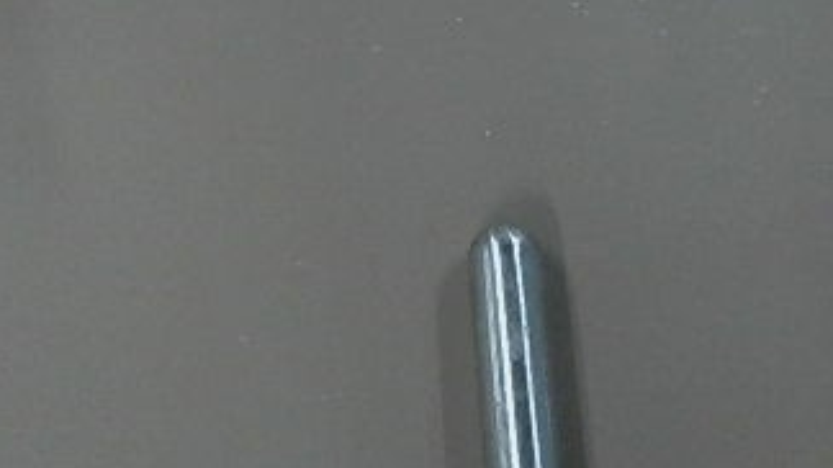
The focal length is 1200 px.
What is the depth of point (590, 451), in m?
0.391
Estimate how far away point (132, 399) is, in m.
0.382
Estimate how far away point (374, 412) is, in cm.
38.8
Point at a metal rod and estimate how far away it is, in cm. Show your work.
Position in the image: (512, 330)
Opposite edges: (489, 466), (558, 459)
Apparent size = √((558 - 489)² + (466 - 459)²) = 69 px
Actual size ≈ 2.2 cm
Distance = focal length × actual size / apparent size = 1200 × 2.2 / 69 = 38.3 cm
